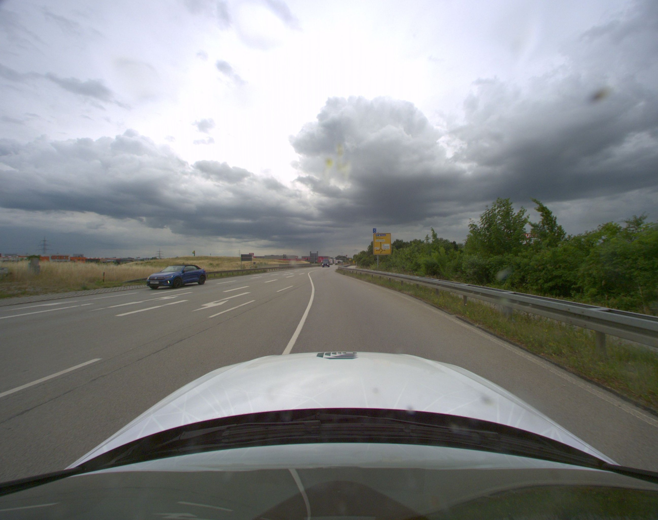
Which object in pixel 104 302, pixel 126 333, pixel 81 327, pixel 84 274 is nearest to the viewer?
pixel 126 333

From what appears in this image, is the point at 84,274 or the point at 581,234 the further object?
the point at 84,274

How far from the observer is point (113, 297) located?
12.3 m

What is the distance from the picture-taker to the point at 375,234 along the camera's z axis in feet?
106

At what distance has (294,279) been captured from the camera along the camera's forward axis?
2221cm

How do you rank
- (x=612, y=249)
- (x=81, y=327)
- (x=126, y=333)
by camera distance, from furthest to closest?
(x=612, y=249) → (x=81, y=327) → (x=126, y=333)

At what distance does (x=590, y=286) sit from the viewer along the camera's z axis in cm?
789

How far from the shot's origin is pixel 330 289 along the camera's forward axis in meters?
13.5

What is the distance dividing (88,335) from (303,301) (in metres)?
5.96

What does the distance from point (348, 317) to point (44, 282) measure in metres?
22.7

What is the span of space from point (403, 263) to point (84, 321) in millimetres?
23649

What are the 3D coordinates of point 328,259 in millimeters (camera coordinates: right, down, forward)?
(-1534, 421, 76223)

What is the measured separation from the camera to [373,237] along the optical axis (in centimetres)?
3238

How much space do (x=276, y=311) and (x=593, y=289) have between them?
381 inches

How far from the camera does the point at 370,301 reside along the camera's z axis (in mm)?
9183

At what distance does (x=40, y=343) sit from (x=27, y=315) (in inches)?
210

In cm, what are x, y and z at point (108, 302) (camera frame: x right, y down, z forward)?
(-972, 185, 1061)

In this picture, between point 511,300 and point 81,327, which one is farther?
point 81,327

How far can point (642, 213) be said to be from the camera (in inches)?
305

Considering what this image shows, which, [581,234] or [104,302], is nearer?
[581,234]

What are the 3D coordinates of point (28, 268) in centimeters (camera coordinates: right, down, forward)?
(-2524, 83, 2038)

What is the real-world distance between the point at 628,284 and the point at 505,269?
172 inches

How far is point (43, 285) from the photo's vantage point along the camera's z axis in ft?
52.9
